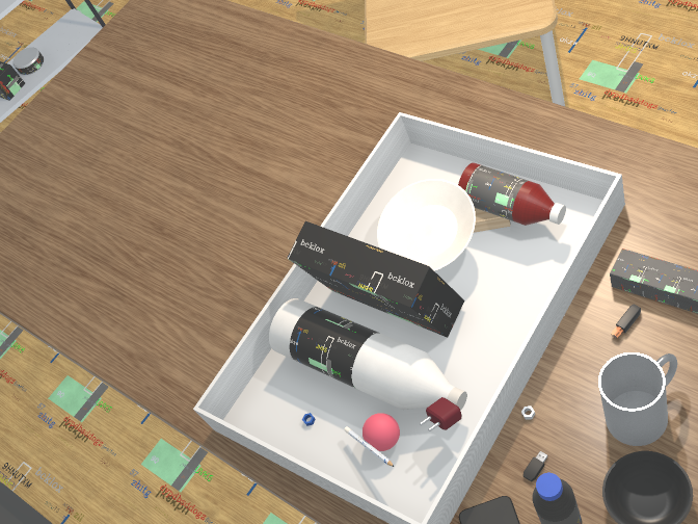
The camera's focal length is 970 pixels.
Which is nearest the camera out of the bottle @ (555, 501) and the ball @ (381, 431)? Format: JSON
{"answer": "bottle"}
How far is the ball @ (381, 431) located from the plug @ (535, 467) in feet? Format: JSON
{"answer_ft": 0.7}
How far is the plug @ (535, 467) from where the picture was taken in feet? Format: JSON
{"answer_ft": 4.2}
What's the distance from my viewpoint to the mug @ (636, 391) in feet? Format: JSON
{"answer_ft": 4.3}
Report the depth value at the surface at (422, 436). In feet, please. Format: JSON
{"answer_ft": 4.5}
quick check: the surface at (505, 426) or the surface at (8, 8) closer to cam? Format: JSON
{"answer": "surface at (505, 426)"}
